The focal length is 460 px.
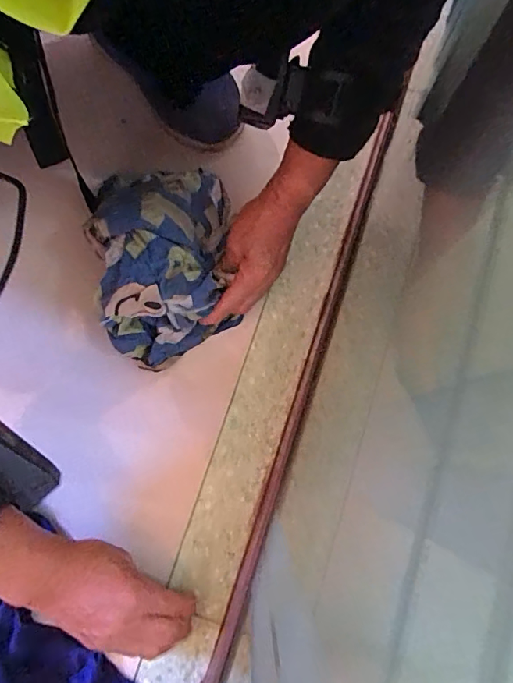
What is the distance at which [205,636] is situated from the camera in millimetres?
416

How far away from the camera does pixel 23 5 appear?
0.710 ft

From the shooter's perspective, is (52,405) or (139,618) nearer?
(139,618)

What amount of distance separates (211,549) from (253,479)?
7.4cm

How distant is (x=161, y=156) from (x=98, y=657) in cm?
51.0

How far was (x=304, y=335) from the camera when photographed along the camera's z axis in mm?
474

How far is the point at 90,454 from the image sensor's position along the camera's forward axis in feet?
1.506

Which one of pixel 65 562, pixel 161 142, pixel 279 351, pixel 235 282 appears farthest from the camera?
pixel 161 142

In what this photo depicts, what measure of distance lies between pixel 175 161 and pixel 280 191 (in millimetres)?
204

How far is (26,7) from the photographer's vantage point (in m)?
0.218

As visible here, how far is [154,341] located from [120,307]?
0.064 meters

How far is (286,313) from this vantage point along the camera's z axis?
478 millimetres

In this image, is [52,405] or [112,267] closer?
[112,267]

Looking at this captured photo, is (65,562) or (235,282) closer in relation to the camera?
(65,562)

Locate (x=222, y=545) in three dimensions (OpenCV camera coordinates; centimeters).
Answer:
(-3.2, 18.9, 43.1)

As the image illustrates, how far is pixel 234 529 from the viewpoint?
0.434 metres

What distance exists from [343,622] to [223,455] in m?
0.187

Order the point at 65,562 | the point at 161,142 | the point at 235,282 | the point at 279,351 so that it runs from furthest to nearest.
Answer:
the point at 161,142
the point at 279,351
the point at 235,282
the point at 65,562

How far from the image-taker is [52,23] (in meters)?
0.233

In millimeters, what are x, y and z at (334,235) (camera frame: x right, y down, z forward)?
(84, -115, 497)

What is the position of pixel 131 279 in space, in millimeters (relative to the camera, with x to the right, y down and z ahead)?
(-104, -52, 381)

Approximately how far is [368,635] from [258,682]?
0.356 ft

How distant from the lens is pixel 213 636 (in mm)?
417
